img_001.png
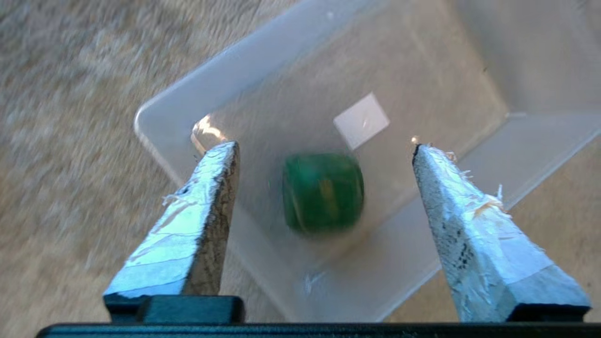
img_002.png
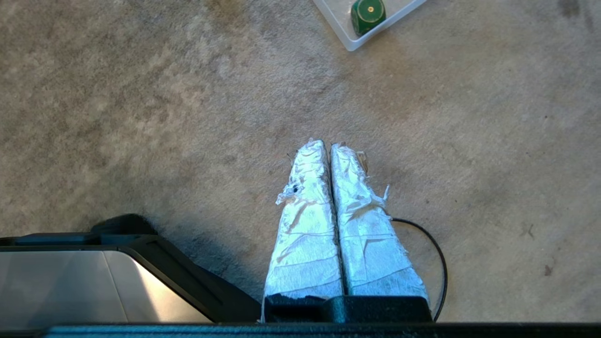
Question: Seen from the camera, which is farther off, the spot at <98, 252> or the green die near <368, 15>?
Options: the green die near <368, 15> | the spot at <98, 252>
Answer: the green die near <368, 15>

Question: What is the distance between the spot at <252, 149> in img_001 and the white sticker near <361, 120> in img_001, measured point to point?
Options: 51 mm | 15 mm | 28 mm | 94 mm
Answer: 94 mm

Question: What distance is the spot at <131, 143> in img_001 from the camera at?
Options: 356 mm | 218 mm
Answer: 218 mm

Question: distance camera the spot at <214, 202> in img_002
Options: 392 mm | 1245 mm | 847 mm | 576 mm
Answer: 576 mm

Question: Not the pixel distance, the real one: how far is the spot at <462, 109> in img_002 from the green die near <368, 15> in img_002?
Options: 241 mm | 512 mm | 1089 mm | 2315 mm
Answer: 241 mm

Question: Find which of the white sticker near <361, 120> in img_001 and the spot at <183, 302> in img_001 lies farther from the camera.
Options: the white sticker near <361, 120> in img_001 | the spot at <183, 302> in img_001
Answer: the white sticker near <361, 120> in img_001

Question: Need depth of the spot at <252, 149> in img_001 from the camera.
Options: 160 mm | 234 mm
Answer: 234 mm

